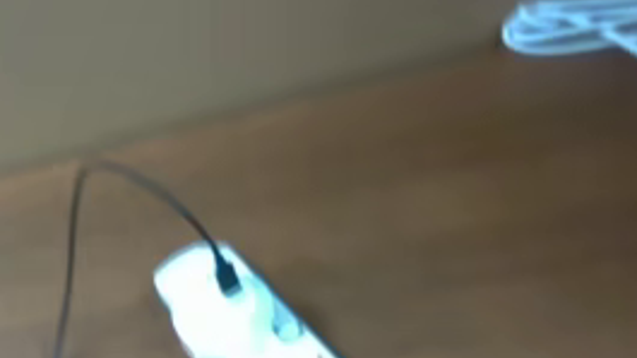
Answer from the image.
(1) how far is the point at (272,121) from the point at (15,157) in real life
Measure in metres.
Solution: 0.246 m
(2) From where this photo was taken, how far away is the point at (231,335)? Measure in metres.
Solution: 0.517 m
(3) nearer the camera? the point at (272,121) or the point at (78,260)
Solution: the point at (78,260)
(4) Which one is farther, camera-wise: the point at (10,272) or the point at (265,351)?
Solution: the point at (10,272)
(5) Could you estimate how far the point at (508,22) is from the camera? Measure in metres.
Solution: 0.779 m
(6) I'd like the distance from the camera to the point at (15,157). Measure in metres.
Solution: 0.712 m
(7) I'd like to know the distance between the point at (508,22) and the point at (231,335). Measure in metres.
Solution: 0.424 m
(8) Compute the norm of the vector from the point at (265,351) to the point at (10,272). Measure in metres.
Solution: 0.249 m
